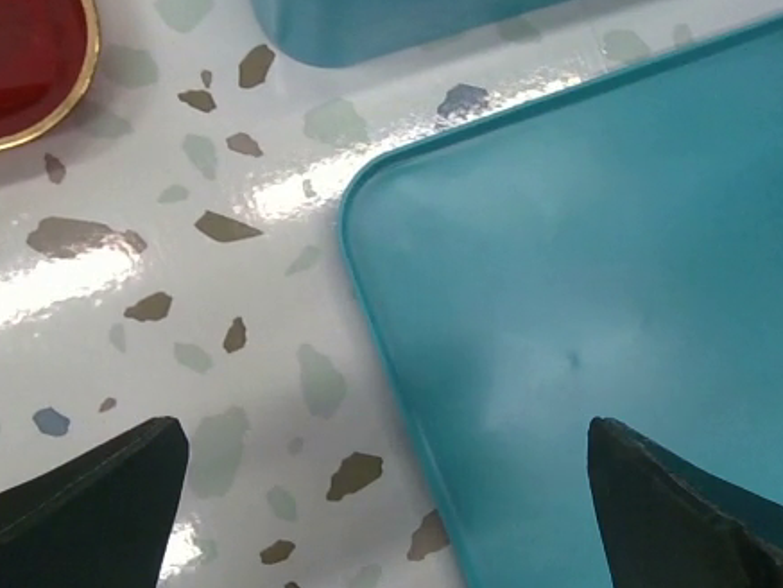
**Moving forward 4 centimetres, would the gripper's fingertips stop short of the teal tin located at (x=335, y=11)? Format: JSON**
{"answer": true}

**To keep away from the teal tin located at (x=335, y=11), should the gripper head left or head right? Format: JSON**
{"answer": "right"}

